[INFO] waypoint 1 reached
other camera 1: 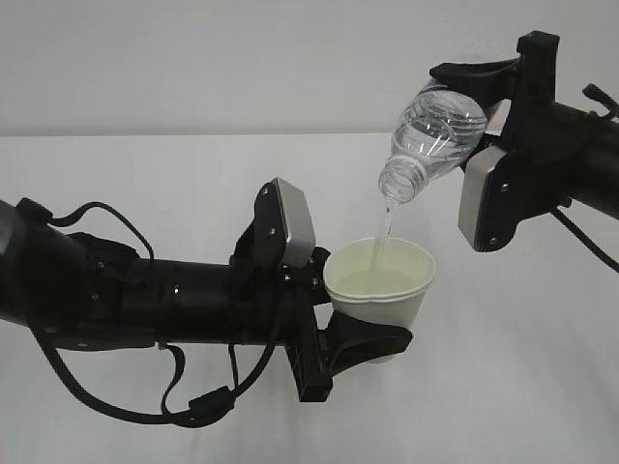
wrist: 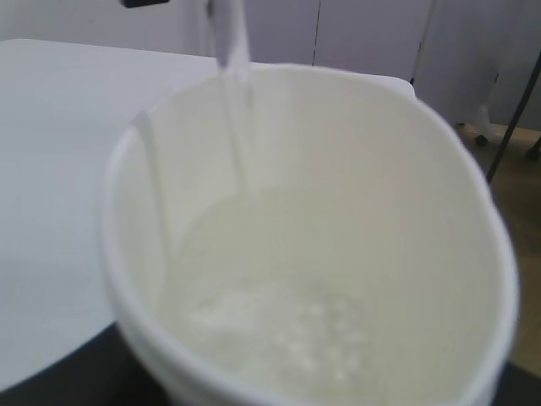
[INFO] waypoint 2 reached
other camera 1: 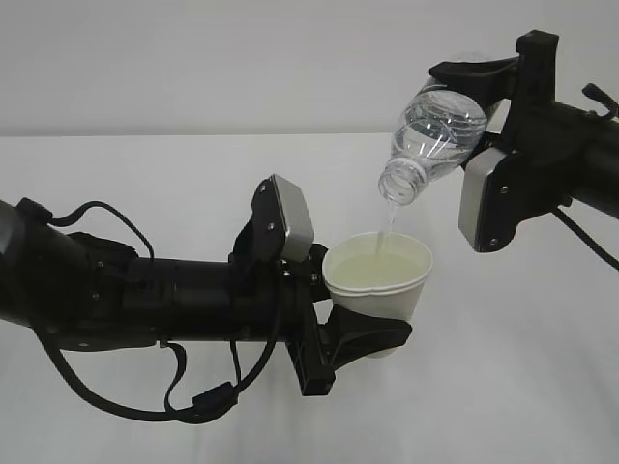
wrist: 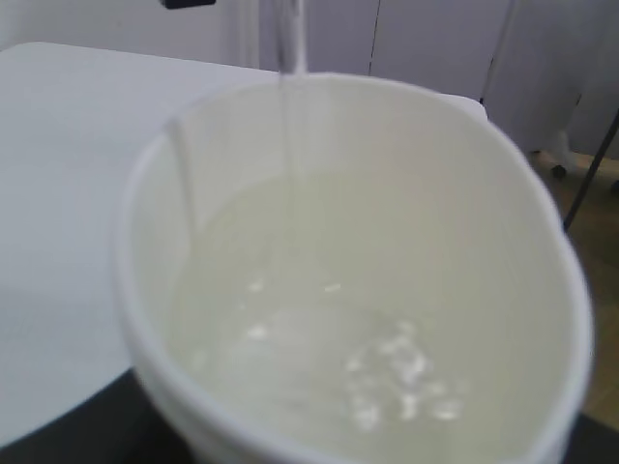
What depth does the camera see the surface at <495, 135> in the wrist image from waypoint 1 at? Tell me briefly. Somewhere near 1.94 metres.
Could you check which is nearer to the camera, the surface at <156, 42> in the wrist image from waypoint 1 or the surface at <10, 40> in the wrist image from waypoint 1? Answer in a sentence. The surface at <10, 40> in the wrist image from waypoint 1 is nearer.
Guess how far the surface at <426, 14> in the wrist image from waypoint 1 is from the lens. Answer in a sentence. I'd estimate 1.56 metres.
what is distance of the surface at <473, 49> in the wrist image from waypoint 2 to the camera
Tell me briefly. 1.60 metres or so.
